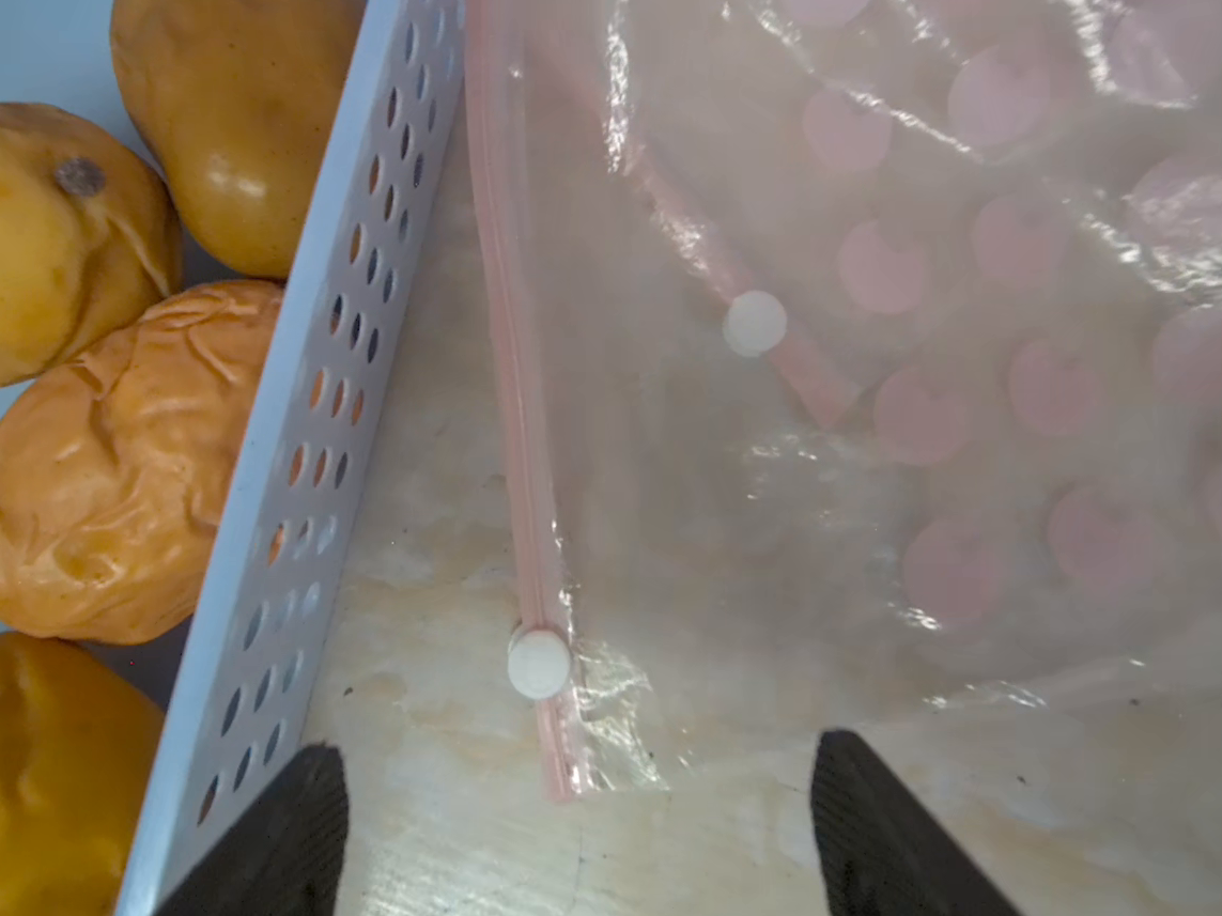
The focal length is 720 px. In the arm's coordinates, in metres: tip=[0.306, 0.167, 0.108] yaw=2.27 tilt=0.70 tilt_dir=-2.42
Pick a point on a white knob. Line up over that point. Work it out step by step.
White knob: pixel (539, 660)
Going straight down, the gripper lands at: (592, 674)
Gap right in the picture: about -0.013 m
Gap up in the picture: about 0.003 m
Picture right, in the arm's axes = (cos(yaw), sin(yaw)) = (cos(2.27), sin(2.27)) = (-0.644, 0.765)
Picture up, in the arm's axes = (-sin(yaw), cos(yaw)) = (-0.765, -0.644)
Move = gap right * picture right + gap up * picture up = -0.013 * (-0.644, 0.765) + 0.003 * (-0.765, -0.644) = (0.006, -0.012) m
New position = tip + move = (0.306, 0.167) + (0.006, -0.012) = (0.312, 0.155) m
Length of the move = sqrt(0.006^2 + (-0.012)^2) = 0.013 m
Lined up before moving (within 0.02 m)? 0.013 < 0.02, so yes
